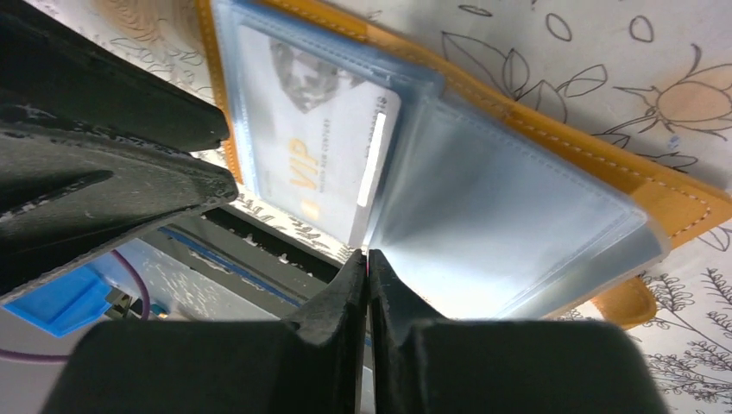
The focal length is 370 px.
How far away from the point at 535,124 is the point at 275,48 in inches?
3.03

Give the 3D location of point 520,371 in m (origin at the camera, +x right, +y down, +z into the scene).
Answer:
(0.013, 0.013, 0.031)

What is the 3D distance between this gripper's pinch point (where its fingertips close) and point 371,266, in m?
0.016

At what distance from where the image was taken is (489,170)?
105 millimetres

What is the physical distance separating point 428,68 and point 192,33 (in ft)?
0.295

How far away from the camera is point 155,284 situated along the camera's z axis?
1.670 feet

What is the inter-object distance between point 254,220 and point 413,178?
5.51 inches

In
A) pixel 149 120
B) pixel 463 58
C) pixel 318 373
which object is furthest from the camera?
pixel 149 120

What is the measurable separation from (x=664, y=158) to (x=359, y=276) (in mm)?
88

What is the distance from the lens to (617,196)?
0.093 meters

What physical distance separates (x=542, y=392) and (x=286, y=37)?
107 millimetres

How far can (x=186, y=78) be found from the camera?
15.4 centimetres

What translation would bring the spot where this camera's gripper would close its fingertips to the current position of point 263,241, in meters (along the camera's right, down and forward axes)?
(-0.069, 0.002, 0.097)

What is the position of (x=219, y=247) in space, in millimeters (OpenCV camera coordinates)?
(-115, 27, 285)

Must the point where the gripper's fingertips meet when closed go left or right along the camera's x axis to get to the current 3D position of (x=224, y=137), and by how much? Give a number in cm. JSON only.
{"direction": "left", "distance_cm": 5.5}

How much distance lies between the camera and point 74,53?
0.106m

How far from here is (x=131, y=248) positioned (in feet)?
1.374

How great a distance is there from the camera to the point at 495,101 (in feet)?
0.323

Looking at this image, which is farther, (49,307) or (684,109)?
(49,307)

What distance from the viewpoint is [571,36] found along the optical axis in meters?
0.082

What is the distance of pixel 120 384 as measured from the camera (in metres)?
0.031

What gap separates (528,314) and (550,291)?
0.019m

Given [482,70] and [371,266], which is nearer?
[482,70]

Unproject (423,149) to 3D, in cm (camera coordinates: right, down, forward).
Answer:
(1.6, -1.8, 11.2)

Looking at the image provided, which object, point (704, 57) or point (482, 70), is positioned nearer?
point (704, 57)

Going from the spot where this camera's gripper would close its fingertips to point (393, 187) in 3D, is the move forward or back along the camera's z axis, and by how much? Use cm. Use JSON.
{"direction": "back", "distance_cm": 1.9}

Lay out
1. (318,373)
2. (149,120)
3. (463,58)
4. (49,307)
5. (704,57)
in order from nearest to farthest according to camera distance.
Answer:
(318,373) → (704,57) → (463,58) → (149,120) → (49,307)
